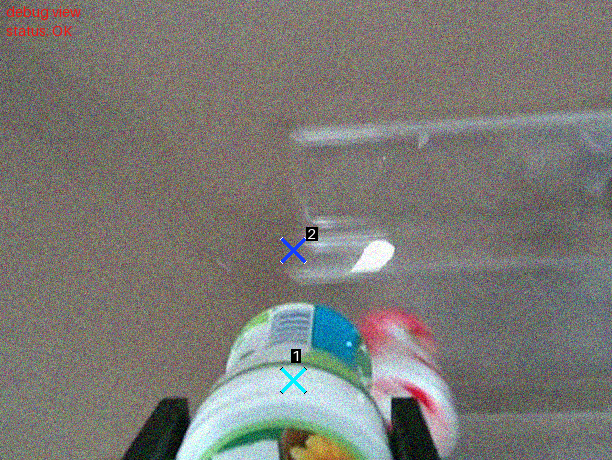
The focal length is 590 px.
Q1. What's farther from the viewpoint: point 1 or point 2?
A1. point 2

